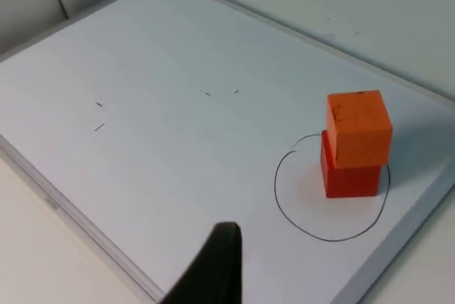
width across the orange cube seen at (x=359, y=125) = 0.059 meters
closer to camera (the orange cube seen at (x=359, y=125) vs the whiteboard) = the orange cube
